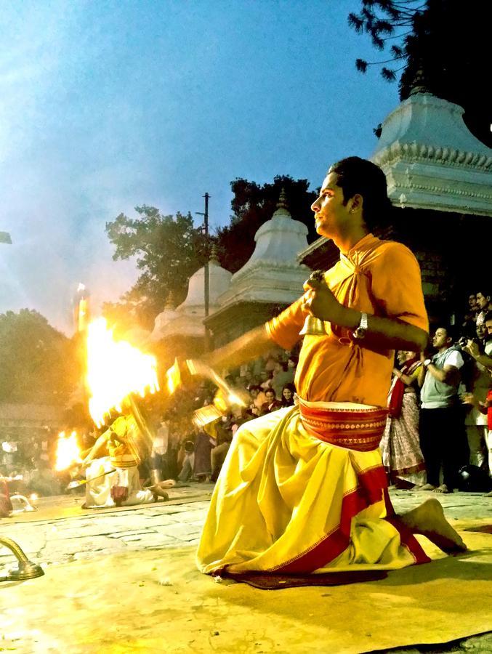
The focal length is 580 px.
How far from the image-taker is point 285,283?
15844 mm

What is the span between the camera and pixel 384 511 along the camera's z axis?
270cm

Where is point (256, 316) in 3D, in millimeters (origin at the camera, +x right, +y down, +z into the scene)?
(293, -283, 15688)

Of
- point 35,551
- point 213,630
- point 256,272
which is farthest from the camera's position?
point 256,272

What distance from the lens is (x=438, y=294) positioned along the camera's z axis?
9156 mm

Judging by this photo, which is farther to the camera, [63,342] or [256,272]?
[63,342]

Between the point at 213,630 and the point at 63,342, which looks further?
the point at 63,342

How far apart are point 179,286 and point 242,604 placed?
33.4 m

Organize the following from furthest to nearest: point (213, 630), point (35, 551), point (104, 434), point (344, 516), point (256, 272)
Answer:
point (256, 272), point (104, 434), point (35, 551), point (344, 516), point (213, 630)

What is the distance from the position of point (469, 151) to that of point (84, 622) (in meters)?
10.3

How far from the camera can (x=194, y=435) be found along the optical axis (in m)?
13.3

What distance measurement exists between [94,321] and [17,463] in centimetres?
1713

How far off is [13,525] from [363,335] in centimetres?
520

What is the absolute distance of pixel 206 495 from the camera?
8086 millimetres

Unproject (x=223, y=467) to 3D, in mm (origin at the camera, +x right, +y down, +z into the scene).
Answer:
(-115, 719, 2982)

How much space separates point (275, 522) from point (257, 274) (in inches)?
535

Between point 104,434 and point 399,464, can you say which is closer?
point 399,464

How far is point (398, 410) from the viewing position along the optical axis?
7.21m

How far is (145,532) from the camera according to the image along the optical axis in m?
4.75

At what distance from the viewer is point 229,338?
16703 mm

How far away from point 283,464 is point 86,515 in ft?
15.8

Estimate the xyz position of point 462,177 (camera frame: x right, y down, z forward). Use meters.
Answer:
(3.67, -2.53, 9.88)

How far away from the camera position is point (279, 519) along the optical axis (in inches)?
106
